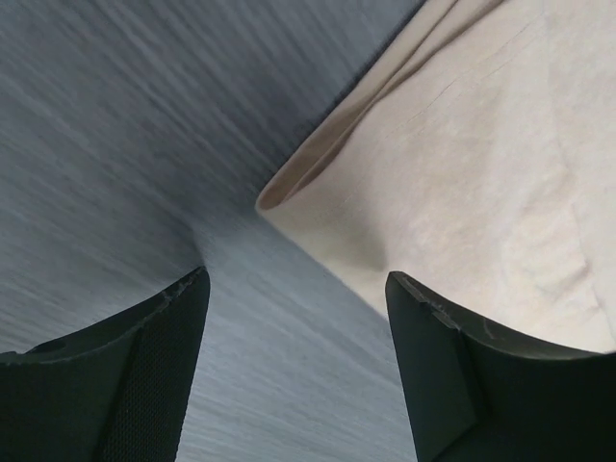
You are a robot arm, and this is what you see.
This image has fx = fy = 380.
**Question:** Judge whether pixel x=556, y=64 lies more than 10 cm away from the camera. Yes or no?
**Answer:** yes

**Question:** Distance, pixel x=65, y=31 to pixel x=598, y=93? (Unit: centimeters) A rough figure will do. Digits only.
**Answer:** 23

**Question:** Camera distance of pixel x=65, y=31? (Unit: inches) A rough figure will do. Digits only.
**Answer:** 4

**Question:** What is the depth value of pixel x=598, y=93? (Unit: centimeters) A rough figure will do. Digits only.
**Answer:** 19

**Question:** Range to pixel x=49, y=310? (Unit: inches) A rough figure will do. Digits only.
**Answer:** 5

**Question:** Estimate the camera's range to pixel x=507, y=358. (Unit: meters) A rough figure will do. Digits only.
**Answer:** 0.06

